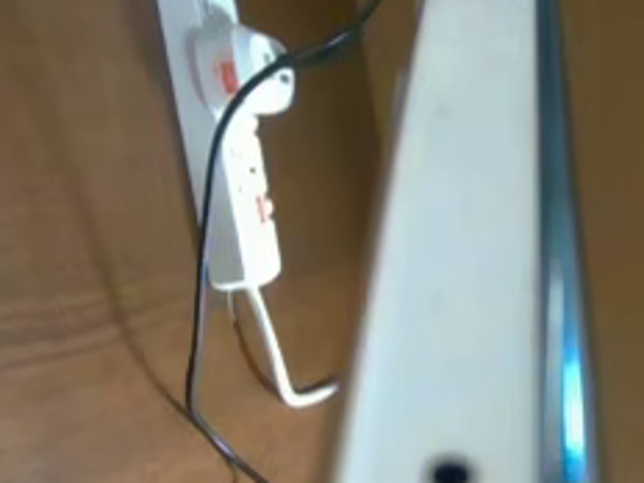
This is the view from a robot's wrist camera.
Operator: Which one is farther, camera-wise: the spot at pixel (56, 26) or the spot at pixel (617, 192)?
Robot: The spot at pixel (617, 192) is farther.
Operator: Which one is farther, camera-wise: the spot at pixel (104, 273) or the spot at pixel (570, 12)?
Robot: The spot at pixel (570, 12) is farther.
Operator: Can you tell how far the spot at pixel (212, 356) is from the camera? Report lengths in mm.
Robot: Depth: 557 millimetres.
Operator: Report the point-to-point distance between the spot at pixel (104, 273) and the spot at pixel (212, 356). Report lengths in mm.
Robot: ~107 millimetres
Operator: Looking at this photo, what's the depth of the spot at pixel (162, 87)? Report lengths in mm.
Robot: Around 560 millimetres.
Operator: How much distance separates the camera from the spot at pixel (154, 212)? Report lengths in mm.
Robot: Close to 525 millimetres.
